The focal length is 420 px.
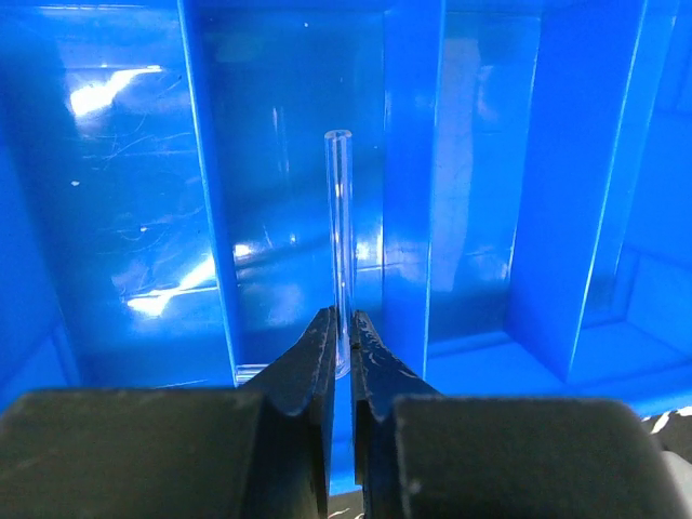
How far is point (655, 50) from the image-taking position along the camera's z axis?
0.22m

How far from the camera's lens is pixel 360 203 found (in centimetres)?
21.6

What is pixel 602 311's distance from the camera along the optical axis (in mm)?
277

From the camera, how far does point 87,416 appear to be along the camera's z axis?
0.106 ft

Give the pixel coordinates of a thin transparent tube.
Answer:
(341, 215)

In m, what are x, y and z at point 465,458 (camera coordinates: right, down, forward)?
(0.009, 0.014, 0.030)

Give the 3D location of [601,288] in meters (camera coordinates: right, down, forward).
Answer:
(0.166, 0.016, 0.274)

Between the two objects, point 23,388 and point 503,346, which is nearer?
point 23,388

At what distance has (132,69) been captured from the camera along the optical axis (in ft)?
0.56

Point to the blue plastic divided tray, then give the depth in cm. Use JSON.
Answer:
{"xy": [486, 162], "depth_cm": 22.5}

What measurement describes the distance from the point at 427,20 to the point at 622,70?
0.08 meters

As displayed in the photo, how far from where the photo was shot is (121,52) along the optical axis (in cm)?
16.8

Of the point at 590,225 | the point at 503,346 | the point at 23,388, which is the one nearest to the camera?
the point at 23,388

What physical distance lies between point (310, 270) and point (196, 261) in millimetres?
57

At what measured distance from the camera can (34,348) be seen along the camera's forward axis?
17.4 centimetres

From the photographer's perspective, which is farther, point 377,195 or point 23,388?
point 377,195

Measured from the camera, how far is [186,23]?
136 mm

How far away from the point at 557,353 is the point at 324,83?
180mm

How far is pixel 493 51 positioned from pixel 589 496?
0.722ft
